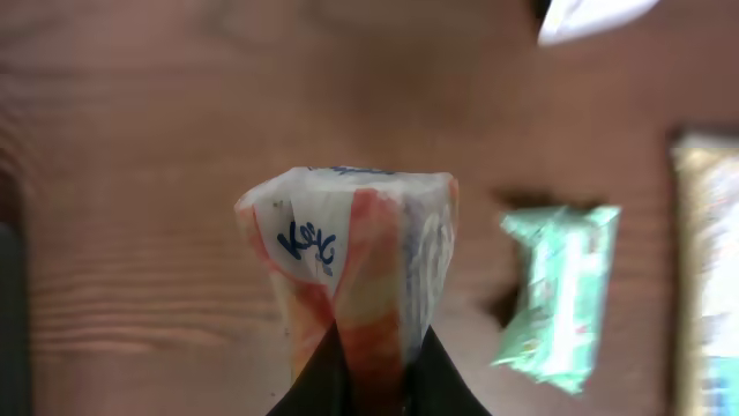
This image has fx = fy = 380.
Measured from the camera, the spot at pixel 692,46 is 27 cm away.
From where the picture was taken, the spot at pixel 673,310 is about 26 cm away.
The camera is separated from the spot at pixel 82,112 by 30 cm.
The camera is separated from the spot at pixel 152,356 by 29 cm.
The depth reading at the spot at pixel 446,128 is 28 cm.
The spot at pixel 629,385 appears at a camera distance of 26 cm.
